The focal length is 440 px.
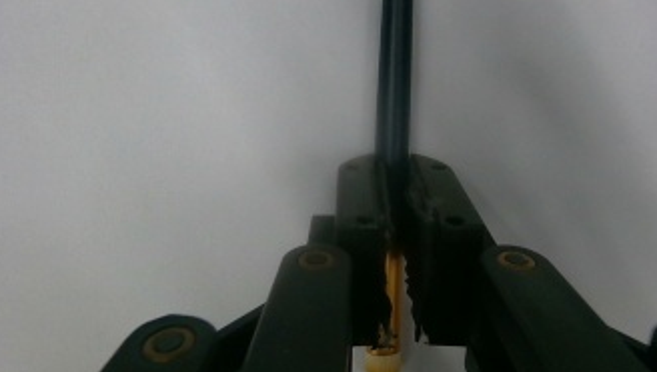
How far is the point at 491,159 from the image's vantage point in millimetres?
107

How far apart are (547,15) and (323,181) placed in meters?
0.069

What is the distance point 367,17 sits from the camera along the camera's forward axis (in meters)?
0.102

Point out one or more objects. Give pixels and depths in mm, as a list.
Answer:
- pencil (395, 55): 100 mm

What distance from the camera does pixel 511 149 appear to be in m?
0.107

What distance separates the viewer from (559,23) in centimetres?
10.3

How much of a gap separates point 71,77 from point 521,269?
0.105m

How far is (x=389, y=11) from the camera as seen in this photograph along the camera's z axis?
10.0 cm

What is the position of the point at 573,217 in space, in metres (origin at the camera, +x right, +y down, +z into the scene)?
(0.063, 0.008, 0.109)

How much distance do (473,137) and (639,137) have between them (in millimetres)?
44

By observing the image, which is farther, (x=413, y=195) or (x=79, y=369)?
(x=79, y=369)

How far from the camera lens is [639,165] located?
0.108 meters

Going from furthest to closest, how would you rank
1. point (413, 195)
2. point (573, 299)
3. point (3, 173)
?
point (3, 173)
point (413, 195)
point (573, 299)

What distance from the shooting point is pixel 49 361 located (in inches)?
4.39

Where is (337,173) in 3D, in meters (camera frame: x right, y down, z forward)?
(0.002, -0.003, 0.105)

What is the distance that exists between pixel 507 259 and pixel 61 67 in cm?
10.5

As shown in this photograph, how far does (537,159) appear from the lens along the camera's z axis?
10.7 centimetres
